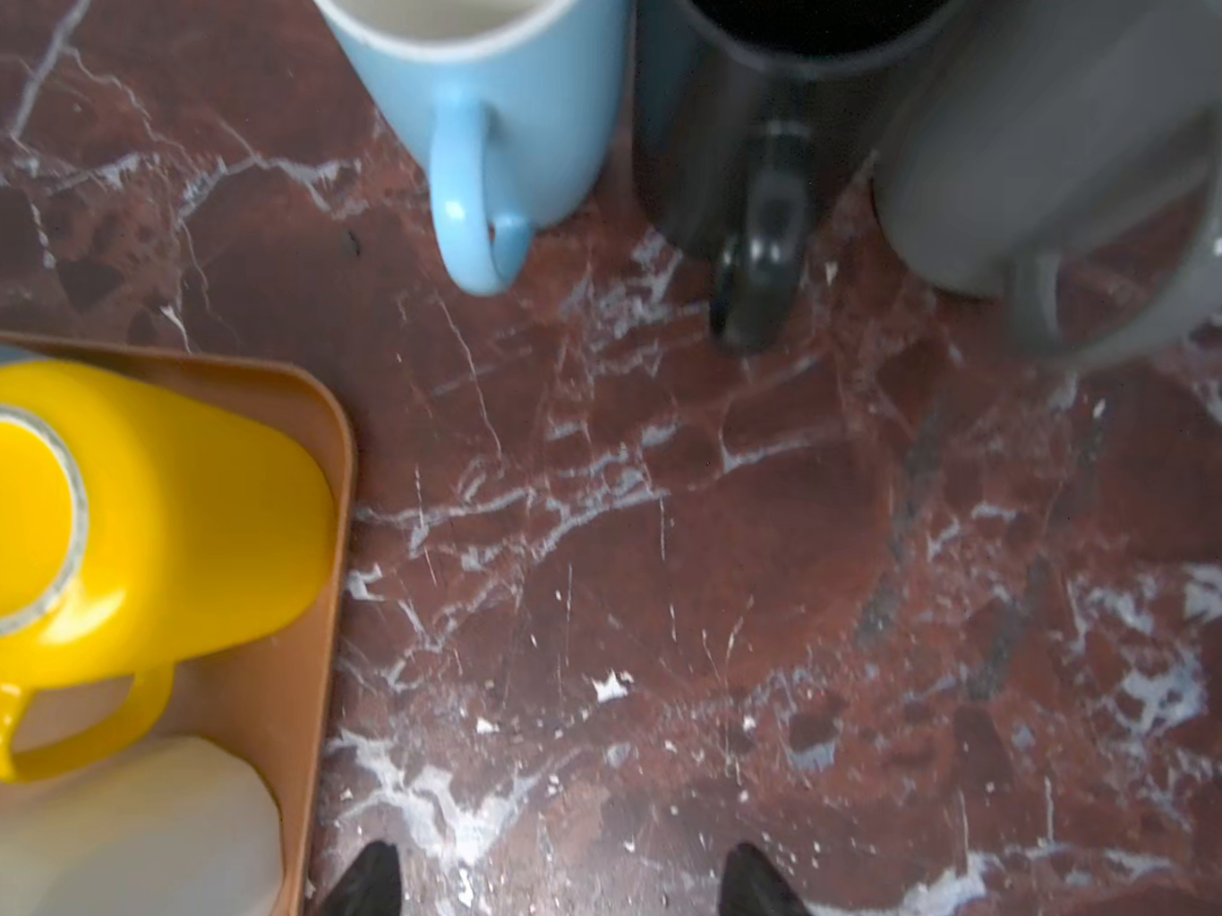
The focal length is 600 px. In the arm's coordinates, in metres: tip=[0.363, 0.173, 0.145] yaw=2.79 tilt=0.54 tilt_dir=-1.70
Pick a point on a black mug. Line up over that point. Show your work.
Black mug: at (747, 123)
Where the gripper would land: (593, 691)
Gap right in the picture ≈ 0.045 m
Gap up in the picture ≈ 0.148 m
Picture right, in the arm's axes = (cos(yaw), sin(yaw)) = (cos(2.79), sin(2.79)) = (-0.939, 0.344)
Picture up, in the arm's axes = (-sin(yaw), cos(yaw)) = (-0.344, -0.939)
Move = gap right × picture right + gap up × picture up = 0.045 × (-0.939, 0.344) + 0.148 × (-0.344, -0.939) = (-0.093, -0.123) m
Goal = tip + move = (0.363, 0.173) + (-0.093, -0.123) = (0.270, 0.050) m
Distance to move = √((-0.093)² + (-0.123)²) = 0.154 m
Lined up to begin with (within 0.02 m)? 0.154 ≥ 0.02, so no
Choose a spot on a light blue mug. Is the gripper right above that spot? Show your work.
Light blue mug: at (515, 105)
Where the gripper would land: (593, 691)
Gap right in the picture ≈ -0.013 m
Gap up in the picture ≈ 0.151 m
Picture right, in the arm's axes = (cos(yaw), sin(yaw)) = (cos(2.79), sin(2.79)) = (-0.939, 0.344)
Picture up, in the arm's axes = (-sin(yaw), cos(yaw)) = (-0.344, -0.939)
Move = gap right × picture right + gap up × picture up = -0.013 × (-0.939, 0.344) + 0.151 × (-0.344, -0.939) = (-0.040, -0.146) m
Goal = tip + move = (0.363, 0.173) + (-0.040, -0.146) = (0.323, 0.027) m
Distance to move = √((-0.040)² + (-0.146)²) = 0.151 m
Lined up (within 0.02 m)? 0.151 ≥ 0.02, so no
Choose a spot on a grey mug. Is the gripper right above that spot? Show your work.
Grey mug: at (1063, 151)
Where the gripper would land: (593, 691)
Gap right in the picture ≈ 0.120 m
Gap up in the picture ≈ 0.138 m
Picture right, in the arm's axes = (cos(yaw), sin(yaw)) = (cos(2.79), sin(2.79)) = (-0.939, 0.344)
Picture up, in the arm's axes = (-sin(yaw), cos(yaw)) = (-0.344, -0.939)
Move = gap right × picture right + gap up × picture up = 0.120 × (-0.939, 0.344) + 0.138 × (-0.344, -0.939) = (-0.160, -0.088) m
Goal = tip + move = (0.363, 0.173) + (-0.160, -0.088) = (0.203, 0.085) m
Distance to move = √((-0.160)² + (-0.088)²) = 0.183 m
Lined up (within 0.02 m)? 0.183 ≥ 0.02, so no
